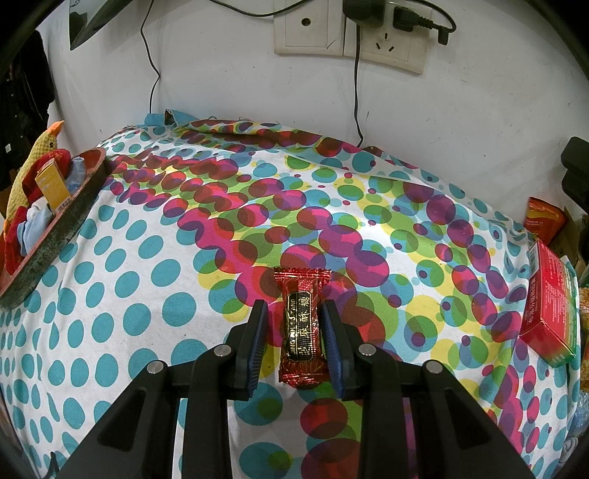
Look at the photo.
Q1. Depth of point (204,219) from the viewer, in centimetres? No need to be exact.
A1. 19 cm

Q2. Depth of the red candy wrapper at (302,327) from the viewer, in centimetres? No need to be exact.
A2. 11 cm

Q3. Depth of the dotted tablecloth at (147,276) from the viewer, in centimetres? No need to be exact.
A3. 15 cm

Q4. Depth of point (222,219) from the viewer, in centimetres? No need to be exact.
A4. 19 cm

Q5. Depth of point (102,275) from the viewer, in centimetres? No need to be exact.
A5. 15 cm

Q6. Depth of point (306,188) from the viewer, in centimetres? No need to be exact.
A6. 22 cm

